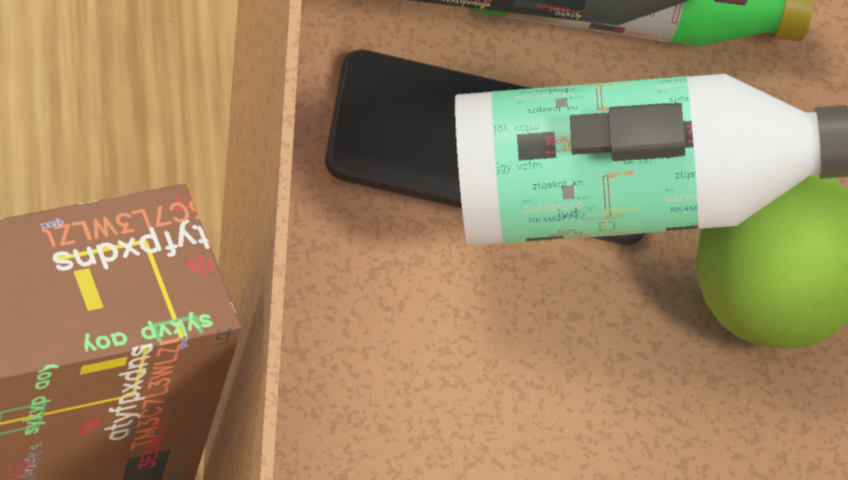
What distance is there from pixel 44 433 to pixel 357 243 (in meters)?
0.253

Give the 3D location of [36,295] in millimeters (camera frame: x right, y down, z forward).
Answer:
(-139, 20, 1215)

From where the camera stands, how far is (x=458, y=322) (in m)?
1.445

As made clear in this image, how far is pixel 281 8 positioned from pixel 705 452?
0.271 metres

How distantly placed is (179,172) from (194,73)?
5.4cm

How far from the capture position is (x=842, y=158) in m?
1.392

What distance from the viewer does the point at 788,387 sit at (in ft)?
4.798

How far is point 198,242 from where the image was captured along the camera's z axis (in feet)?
4.074

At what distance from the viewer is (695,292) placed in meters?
1.480

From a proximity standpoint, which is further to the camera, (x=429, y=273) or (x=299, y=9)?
(x=429, y=273)

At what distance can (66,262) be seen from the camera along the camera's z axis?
1225 mm

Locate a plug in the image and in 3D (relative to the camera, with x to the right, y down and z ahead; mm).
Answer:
(630, 132), at (83, -43, 1366)

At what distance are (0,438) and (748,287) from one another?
349mm

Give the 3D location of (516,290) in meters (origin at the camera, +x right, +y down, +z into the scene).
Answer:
(0.040, 0.022, 1.461)

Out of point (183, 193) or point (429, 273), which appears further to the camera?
point (429, 273)

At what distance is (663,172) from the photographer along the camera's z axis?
54.27 inches

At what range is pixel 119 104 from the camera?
147.5 centimetres
